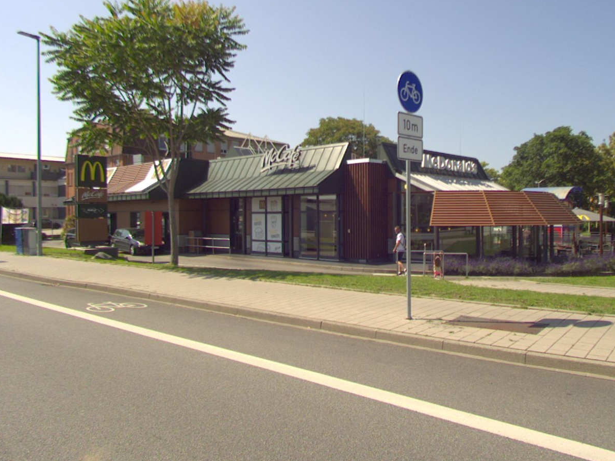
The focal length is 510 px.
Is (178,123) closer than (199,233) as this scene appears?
Yes

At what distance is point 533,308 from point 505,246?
2602 centimetres

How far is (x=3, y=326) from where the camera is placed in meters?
8.11

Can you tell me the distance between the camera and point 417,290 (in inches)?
384

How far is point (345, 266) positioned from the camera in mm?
22206

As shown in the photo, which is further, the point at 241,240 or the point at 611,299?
the point at 241,240

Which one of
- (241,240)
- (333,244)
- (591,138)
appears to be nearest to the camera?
(333,244)

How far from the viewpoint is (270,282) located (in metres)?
12.0

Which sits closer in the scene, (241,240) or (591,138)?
(241,240)

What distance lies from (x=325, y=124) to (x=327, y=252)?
42911 millimetres

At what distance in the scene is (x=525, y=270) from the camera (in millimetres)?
19206

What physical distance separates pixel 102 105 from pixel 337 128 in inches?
2044

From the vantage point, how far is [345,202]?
76.3 ft

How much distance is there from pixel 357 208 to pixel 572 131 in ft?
104

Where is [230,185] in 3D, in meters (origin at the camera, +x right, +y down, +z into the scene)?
(-4.03, -2.31, 27.46)

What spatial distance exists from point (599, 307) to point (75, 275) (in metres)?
13.4

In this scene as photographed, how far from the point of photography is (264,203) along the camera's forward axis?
88.3ft

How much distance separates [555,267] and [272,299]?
14.2 metres

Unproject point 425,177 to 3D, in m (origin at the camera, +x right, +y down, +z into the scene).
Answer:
(5.52, -2.40, 23.72)

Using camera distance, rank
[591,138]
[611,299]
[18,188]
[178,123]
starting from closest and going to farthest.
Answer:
[611,299]
[178,123]
[591,138]
[18,188]

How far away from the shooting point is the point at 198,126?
56.3 ft

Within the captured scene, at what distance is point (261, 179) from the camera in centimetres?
2650

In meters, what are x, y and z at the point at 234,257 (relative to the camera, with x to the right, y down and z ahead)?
(-3.83, 1.39, 27.53)
